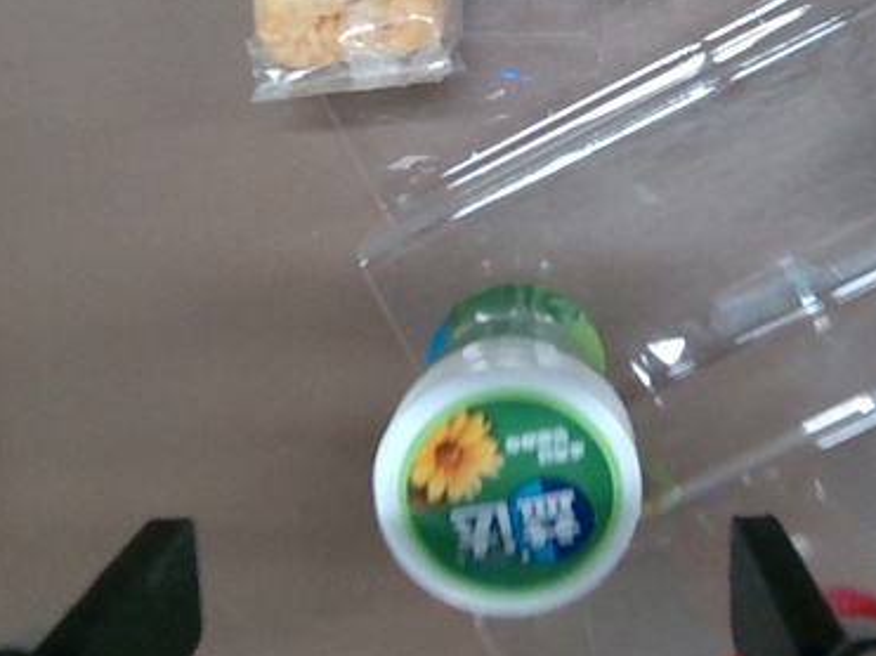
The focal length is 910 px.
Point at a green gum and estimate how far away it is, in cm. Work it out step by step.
Position in the image: (508, 480)
Edge pixels: (405, 398), (638, 518)
Span in the image = √((638 − 405)² + (518 − 398)²) = 262 px
Physical span ≈ 5.4 cm
Depth = focal length × physical span ÷ span in the image = 910 × 5.4 ÷ 262 = 18.8 cm
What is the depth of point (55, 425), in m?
0.362
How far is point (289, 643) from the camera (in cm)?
37.3
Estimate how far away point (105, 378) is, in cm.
36.0
